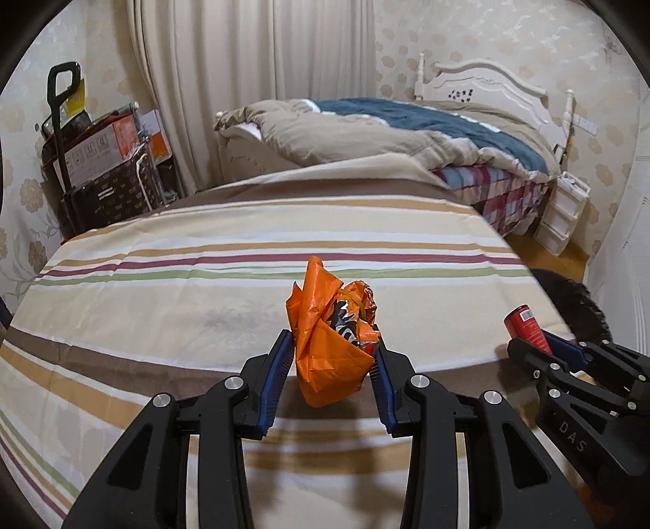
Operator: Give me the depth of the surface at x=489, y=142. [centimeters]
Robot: I'd estimate 57.1 cm.
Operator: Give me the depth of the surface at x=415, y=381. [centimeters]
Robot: I'd estimate 7.5 cm.
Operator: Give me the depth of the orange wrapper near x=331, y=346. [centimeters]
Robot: I'd estimate 9.3 cm.
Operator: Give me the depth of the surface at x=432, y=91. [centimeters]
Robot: I'd estimate 183.7 cm.
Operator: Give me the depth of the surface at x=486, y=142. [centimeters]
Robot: I'd estimate 57.2 cm.
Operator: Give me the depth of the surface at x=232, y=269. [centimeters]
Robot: I'd estimate 23.0 cm.
